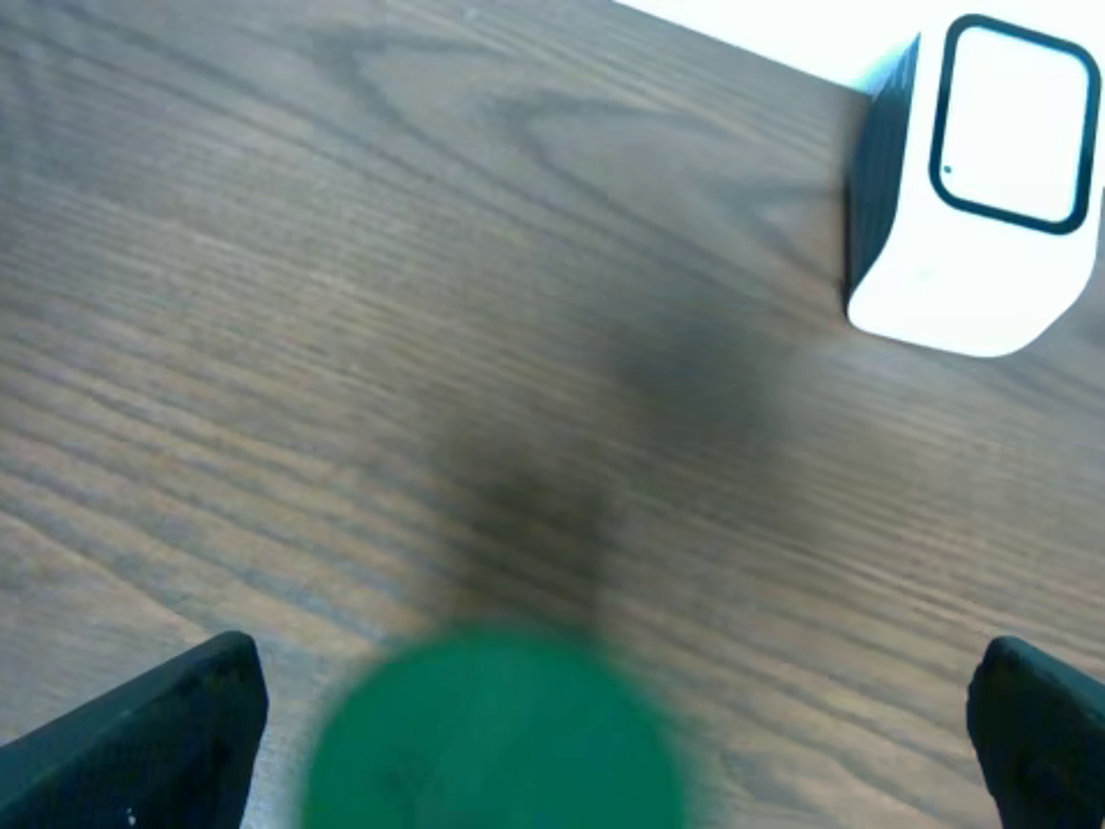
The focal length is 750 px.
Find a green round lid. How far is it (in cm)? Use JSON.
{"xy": [493, 733], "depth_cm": 24.1}
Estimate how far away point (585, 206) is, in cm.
33.1
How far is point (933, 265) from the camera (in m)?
0.29
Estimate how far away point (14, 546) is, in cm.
23.1
